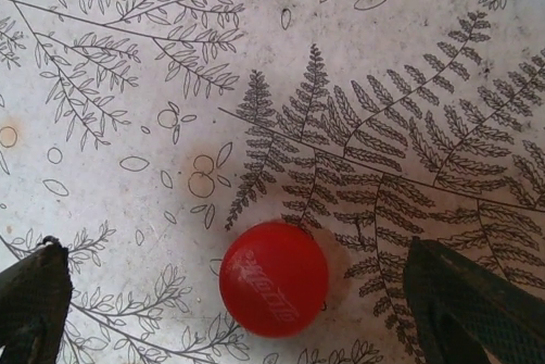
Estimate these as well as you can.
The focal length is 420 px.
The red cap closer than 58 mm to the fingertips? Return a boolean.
True
